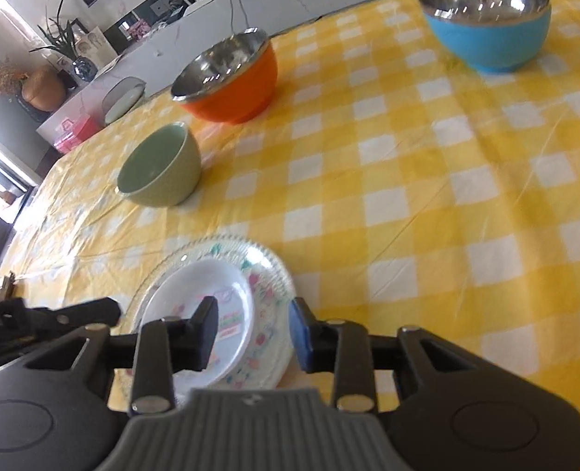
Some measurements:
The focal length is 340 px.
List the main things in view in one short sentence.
A yellow and white checked tablecloth holds a patterned plate with a white dish on it, a green cup, an orange bowl and a blue bowl, with a black gripper in front.

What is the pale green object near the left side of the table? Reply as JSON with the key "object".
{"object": "cup"}

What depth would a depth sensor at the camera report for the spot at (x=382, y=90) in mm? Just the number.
300

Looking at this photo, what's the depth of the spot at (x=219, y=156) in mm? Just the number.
359

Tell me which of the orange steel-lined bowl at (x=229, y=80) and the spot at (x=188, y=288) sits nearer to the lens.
spot at (x=188, y=288)

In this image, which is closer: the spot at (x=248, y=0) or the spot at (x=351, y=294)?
spot at (x=351, y=294)

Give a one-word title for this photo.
Tableware

